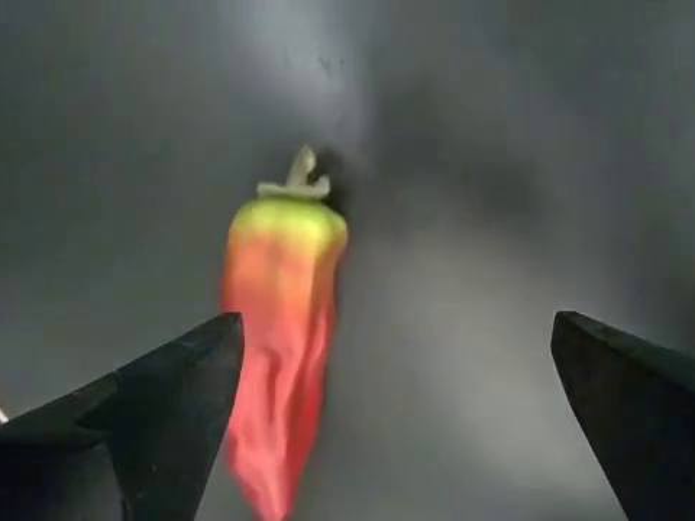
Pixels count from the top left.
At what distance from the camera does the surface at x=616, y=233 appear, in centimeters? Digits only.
17.0

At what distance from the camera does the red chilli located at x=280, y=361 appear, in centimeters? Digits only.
16.2

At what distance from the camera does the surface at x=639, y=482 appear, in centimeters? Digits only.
7.9

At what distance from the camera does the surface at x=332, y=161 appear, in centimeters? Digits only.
17.5

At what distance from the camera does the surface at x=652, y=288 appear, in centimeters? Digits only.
17.4

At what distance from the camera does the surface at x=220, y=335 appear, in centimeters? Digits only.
9.3

